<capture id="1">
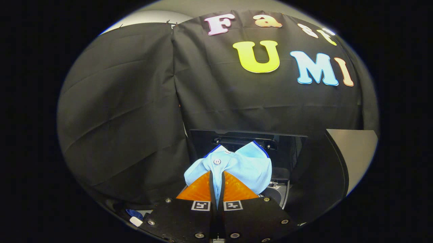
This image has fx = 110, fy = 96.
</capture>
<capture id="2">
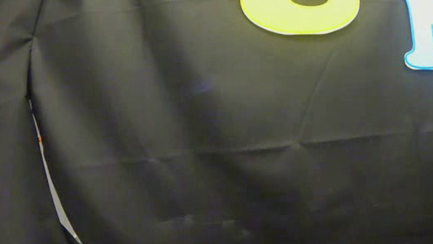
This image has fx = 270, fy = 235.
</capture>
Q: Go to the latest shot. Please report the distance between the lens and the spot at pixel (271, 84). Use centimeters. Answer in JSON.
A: {"estimate_cm": 58.0}
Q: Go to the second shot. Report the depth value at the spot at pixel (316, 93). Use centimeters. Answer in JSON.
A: {"estimate_cm": 57.1}
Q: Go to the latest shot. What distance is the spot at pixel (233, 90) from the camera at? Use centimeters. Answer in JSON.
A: {"estimate_cm": 58.5}
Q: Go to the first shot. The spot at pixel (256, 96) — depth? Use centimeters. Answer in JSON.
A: {"estimate_cm": 71.6}
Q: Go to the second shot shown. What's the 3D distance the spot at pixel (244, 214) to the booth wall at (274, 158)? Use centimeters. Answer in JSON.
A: {"estimate_cm": 17.7}
